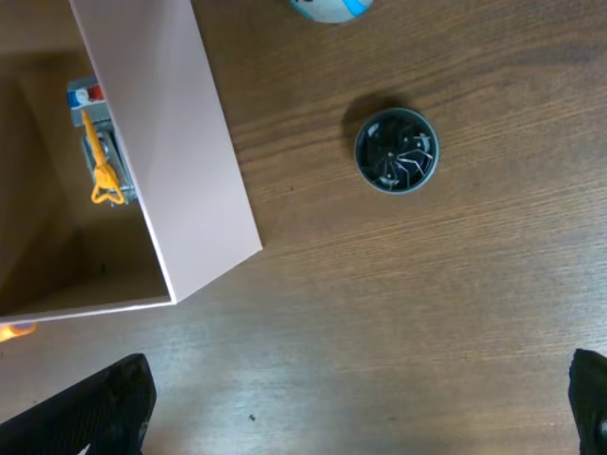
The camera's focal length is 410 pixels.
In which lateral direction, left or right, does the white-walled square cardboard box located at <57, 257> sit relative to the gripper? left
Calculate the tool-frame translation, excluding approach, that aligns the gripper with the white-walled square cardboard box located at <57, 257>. 267 millimetres left, then 107 millimetres down
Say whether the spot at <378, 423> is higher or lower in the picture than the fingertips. lower
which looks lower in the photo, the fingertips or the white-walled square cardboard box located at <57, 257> the fingertips
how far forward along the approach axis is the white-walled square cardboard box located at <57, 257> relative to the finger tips about 250 millimetres
